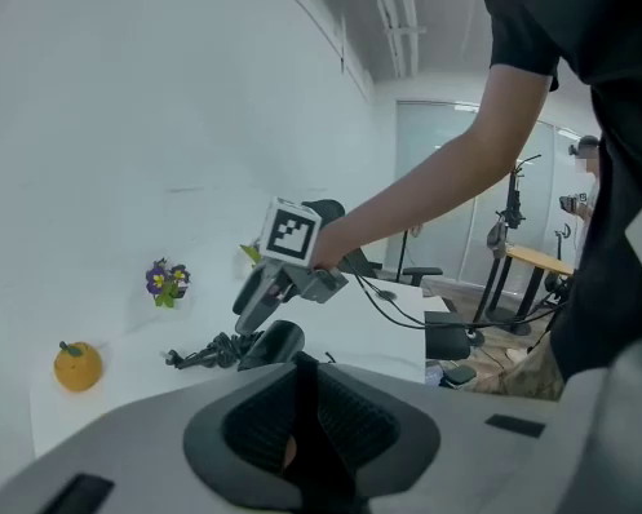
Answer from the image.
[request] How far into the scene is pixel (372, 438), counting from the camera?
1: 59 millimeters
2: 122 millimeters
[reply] 1
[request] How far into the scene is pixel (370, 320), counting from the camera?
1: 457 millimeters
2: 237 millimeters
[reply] 1
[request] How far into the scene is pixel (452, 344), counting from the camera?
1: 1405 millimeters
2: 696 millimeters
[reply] 2
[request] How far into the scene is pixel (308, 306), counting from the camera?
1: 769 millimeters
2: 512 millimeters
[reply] 2
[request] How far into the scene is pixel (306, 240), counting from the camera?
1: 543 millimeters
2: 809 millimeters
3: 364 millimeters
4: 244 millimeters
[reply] 4
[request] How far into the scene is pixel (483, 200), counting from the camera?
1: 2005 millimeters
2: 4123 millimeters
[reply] 1
